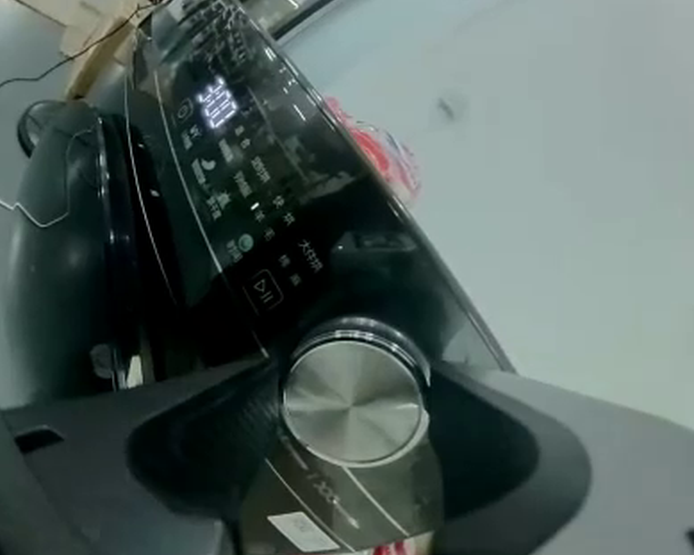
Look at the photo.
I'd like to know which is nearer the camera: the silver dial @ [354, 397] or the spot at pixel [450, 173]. the silver dial @ [354, 397]
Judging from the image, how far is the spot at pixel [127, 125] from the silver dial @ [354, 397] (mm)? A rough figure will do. about 276 millimetres
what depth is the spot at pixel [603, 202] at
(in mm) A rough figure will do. about 628 millimetres
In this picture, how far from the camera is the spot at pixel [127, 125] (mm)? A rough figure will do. about 177 millimetres
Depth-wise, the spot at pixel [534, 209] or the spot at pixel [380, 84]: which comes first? the spot at pixel [534, 209]
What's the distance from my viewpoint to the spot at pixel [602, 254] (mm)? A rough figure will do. about 644 millimetres
